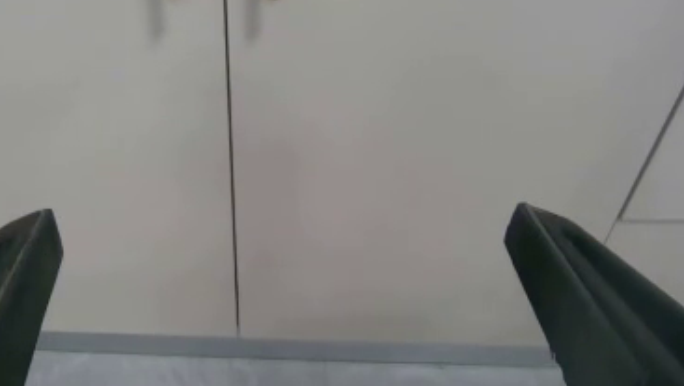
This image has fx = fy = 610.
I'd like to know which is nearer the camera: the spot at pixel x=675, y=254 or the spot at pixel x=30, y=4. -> The spot at pixel x=30, y=4
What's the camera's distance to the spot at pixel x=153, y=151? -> ~60.3 cm
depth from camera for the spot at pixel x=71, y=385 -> ~80.5 cm
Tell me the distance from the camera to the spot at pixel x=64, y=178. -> ~61.3 cm
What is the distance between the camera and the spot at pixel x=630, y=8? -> ~55.8 cm
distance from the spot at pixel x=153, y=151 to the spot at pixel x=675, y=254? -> ~58.1 cm
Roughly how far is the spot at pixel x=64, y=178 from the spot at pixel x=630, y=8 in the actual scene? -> ~54.3 cm
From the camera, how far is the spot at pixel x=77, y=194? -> ~62.8 cm
